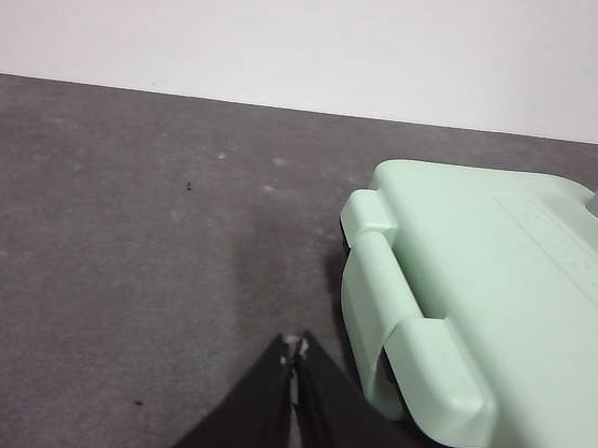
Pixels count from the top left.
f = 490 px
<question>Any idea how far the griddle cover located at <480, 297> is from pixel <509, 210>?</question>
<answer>106 millimetres</answer>
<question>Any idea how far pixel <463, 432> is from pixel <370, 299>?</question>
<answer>83 millimetres</answer>
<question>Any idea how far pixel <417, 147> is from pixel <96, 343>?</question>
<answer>495 millimetres</answer>
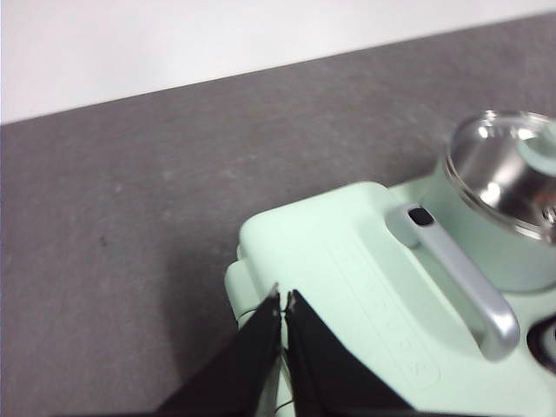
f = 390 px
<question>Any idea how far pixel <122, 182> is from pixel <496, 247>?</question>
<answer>445 millimetres</answer>
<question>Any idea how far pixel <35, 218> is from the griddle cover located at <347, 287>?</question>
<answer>393 millimetres</answer>
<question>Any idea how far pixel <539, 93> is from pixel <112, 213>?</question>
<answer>704 millimetres</answer>
